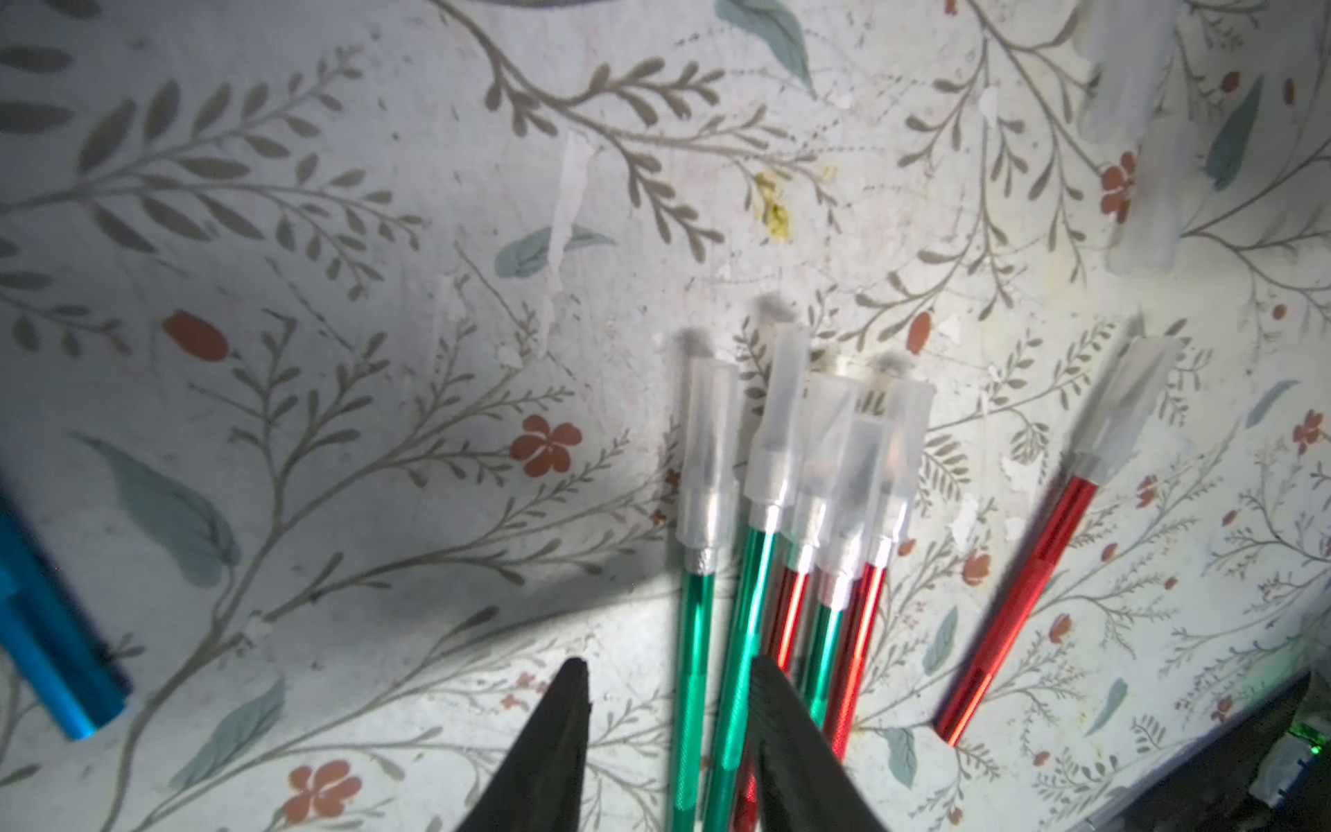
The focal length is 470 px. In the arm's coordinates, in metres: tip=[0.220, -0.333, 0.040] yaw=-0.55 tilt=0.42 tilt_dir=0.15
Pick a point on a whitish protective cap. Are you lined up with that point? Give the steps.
Whitish protective cap: at (1111, 426)
Spot straight below the gripper: (633, 609)
Gap right in the image ≈ 0.164 m
Gap up in the image ≈ 0.033 m
Image right, in the arm's axes = (cos(yaw), sin(yaw)) = (cos(-0.55), sin(-0.55)) = (0.853, -0.523)
Image up, in the arm's axes = (-sin(yaw), cos(yaw)) = (0.523, 0.853)
Move = gap right * image right + gap up * image up = 0.164 * (0.853, -0.523) + 0.033 * (0.523, 0.853) = (0.157, -0.058) m
Target = tip + move = (0.220, -0.333) + (0.157, -0.058) = (0.377, -0.391) m
Distance to move = sqrt(0.157^2 + (-0.058)^2) = 0.167 m
Lined up (within 0.02 m)? 0.167 >= 0.02, so no
